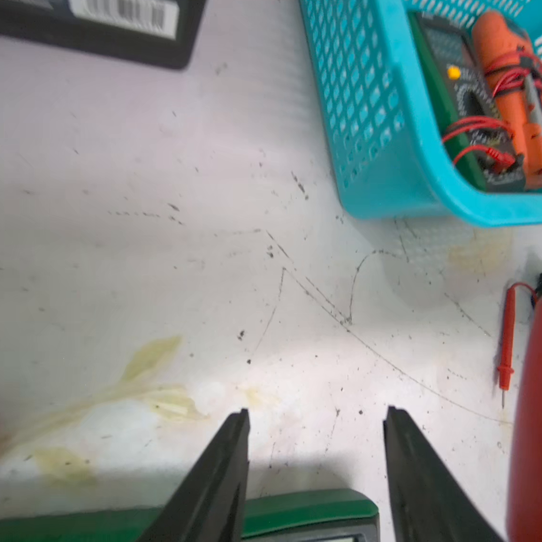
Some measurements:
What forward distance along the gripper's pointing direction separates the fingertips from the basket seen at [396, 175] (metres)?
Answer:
0.097 metres
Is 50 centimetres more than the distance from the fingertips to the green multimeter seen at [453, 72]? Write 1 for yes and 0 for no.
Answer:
1
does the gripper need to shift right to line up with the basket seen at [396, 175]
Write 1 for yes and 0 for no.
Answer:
1
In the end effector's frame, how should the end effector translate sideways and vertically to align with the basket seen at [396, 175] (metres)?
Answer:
0.039 metres to the right and 0.046 metres up
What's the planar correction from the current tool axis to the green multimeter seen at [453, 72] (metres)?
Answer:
0.117 metres to the right and 0.090 metres up
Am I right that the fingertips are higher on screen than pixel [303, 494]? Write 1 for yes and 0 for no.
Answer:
1
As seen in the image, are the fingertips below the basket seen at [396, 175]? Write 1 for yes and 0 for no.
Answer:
1
